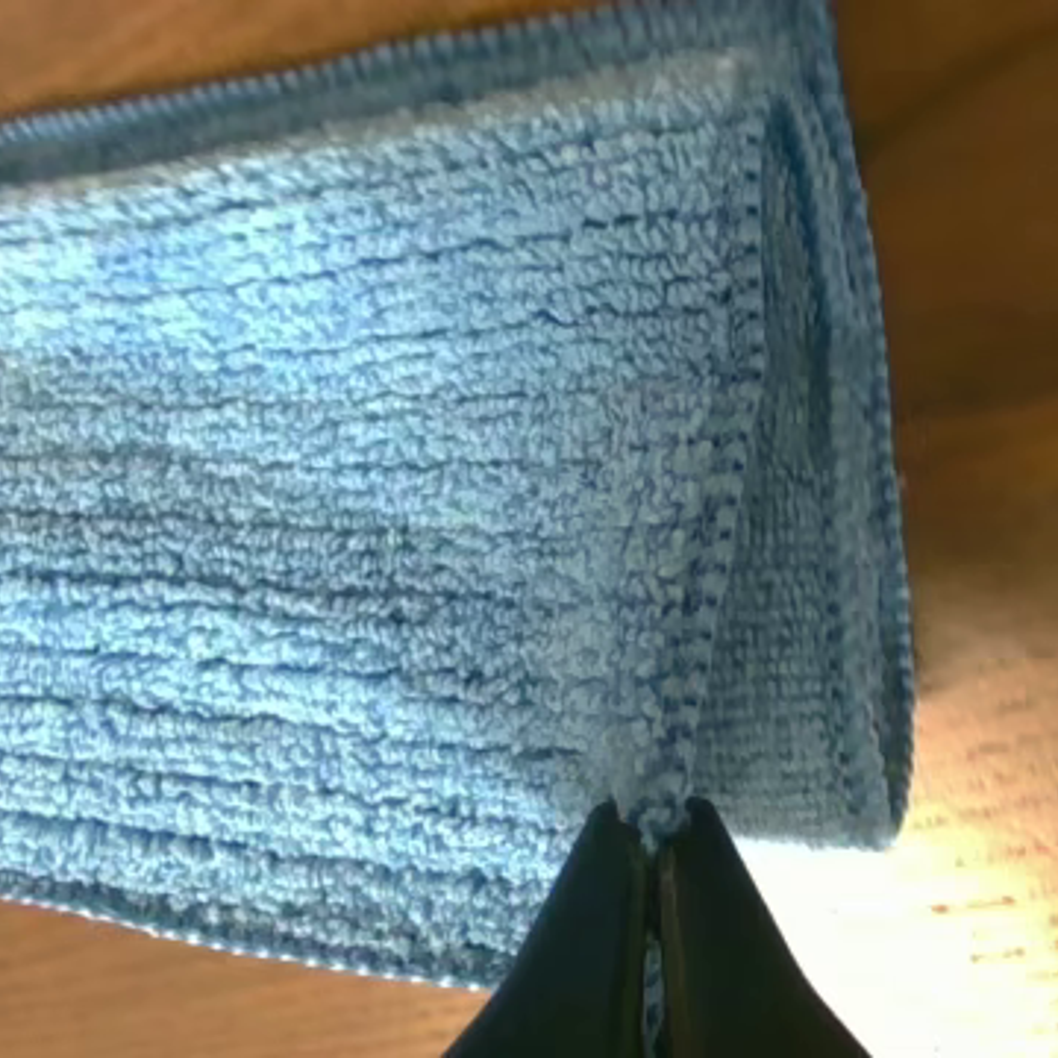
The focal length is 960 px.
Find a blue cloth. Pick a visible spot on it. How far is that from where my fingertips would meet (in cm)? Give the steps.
Where the fingertips would meet: pixel (638, 875), depth ≈ 9.5 cm
Blue cloth: pixel (307, 489), depth ≈ 13.7 cm
Ahead = object depth - fingertip depth = 13.7 - 9.5 = 4.2 cm
Right of the fingertips ≈ -4.8 cm
Down from the fingertips ≈ -4.0 cm
Straight-line distance = √(ahead² + right² + down²) = √(4.2² + (-4.8)² + (-4.0)²) = 7.5 cm
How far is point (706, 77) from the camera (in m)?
0.11
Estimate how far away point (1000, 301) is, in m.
0.11
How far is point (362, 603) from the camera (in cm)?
13.7
